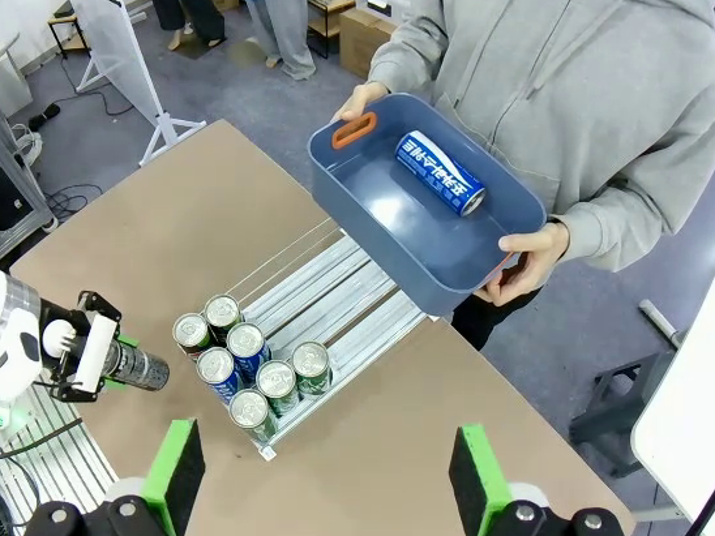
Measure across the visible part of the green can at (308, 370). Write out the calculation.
Actual span ≈ 4.5 cm
Opposite edges: (297, 373), (330, 366)
Span in the image = √((330 − 297)² + (373 − 366)²) = 34 px
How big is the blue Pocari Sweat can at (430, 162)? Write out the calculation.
Actual span ≈ 14.1 cm
Opposite edges: (403, 138), (477, 205)
Span in the image = √((477 − 403)² + (205 − 138)²) = 100 px
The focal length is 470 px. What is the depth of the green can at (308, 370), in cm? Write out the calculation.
Depth = focal length × actual span / span in the image = 470 × 4.5 / 34 = 62.2 cm
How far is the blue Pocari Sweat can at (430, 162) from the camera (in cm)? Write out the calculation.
Depth = focal length × actual span / span in the image = 470 × 14.1 / 100 = 66.3 cm
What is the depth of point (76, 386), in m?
0.412
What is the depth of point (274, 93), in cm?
228.4
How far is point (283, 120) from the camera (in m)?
2.190
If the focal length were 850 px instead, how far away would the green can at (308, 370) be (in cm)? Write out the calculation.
Depth = focal length × actual span / span in the image = 850 × 4.5 / 34 = 112.5 cm
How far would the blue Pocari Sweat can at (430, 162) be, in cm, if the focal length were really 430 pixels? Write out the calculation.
Depth = focal length × actual span / span in the image = 430 × 14.1 / 100 = 60.6 cm
